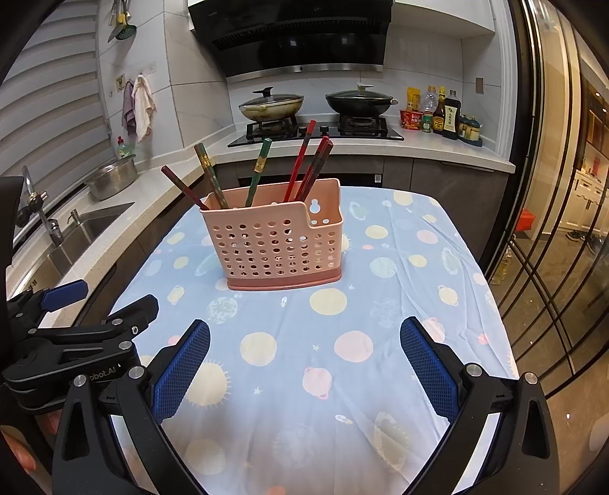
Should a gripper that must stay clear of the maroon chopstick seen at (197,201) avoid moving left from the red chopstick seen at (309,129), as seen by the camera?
yes
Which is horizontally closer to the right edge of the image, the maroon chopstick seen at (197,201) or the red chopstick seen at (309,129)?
the red chopstick
